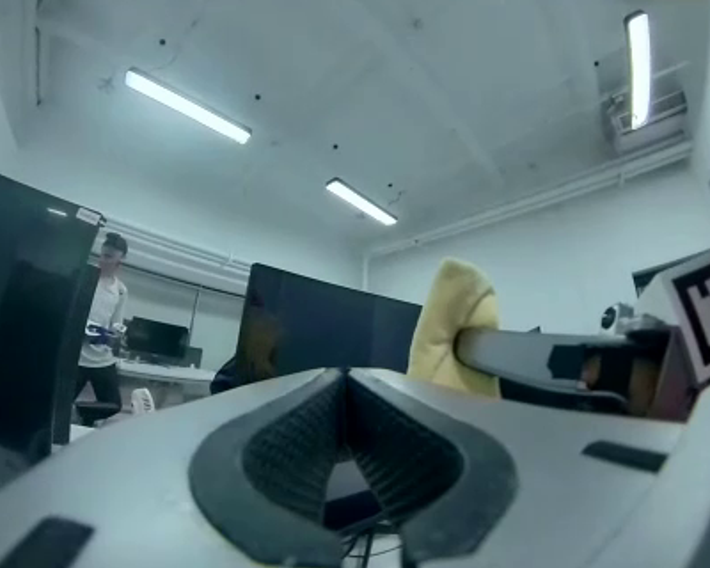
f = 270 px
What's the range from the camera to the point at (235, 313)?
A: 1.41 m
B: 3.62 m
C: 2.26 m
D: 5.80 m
B
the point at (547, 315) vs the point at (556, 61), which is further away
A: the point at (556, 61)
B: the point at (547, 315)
B
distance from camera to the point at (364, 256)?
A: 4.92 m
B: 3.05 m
A
